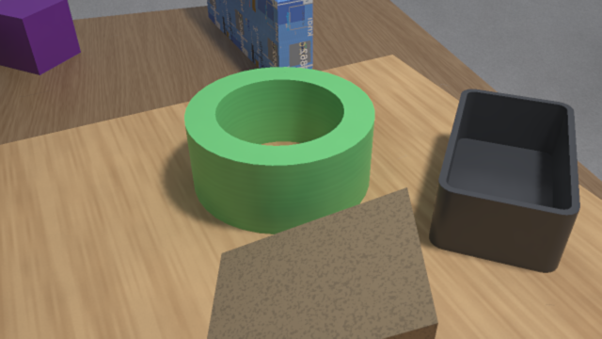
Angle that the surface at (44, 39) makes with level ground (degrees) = 90
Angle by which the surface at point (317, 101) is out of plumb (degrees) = 0
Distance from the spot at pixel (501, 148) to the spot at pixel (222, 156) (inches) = 7.6
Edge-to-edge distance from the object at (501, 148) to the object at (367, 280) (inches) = 0.8
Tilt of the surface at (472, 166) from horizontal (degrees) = 0
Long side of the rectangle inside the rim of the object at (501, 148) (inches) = 4.2
